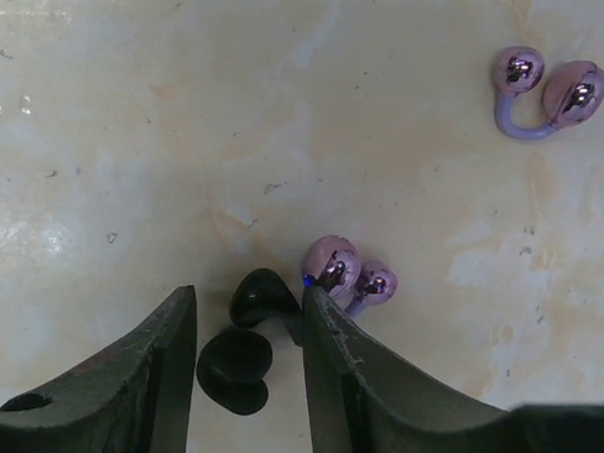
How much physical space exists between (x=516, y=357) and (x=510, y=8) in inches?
4.56

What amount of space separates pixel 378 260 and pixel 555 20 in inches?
3.35

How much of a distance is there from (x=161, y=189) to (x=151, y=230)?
0.012 m

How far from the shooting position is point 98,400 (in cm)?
7.3

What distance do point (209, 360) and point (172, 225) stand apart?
0.041 m

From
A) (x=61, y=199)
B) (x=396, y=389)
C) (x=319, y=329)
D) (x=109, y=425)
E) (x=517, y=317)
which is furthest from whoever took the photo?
(x=517, y=317)

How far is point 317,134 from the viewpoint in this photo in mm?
149

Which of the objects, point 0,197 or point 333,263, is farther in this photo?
point 333,263

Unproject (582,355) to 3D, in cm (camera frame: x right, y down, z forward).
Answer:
(10.1, 4.7, 20.1)

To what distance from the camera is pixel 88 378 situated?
83 millimetres

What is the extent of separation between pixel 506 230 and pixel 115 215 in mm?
120

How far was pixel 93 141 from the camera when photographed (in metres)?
0.135

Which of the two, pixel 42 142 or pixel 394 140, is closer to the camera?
pixel 42 142

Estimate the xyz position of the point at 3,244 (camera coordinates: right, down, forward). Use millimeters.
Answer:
(-80, 5, 137)

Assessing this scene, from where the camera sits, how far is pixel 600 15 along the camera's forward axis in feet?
0.522

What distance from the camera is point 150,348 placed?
0.096m

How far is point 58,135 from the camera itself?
0.433ft

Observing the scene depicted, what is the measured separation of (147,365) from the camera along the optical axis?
0.089 metres

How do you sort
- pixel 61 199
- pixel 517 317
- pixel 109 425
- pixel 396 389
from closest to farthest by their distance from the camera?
pixel 109 425, pixel 396 389, pixel 61 199, pixel 517 317

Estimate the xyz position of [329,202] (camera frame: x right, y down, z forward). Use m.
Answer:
(0.008, -0.007, 0.157)

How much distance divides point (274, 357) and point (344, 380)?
0.282 ft

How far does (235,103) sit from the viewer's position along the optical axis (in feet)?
0.462

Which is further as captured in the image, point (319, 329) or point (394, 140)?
point (394, 140)
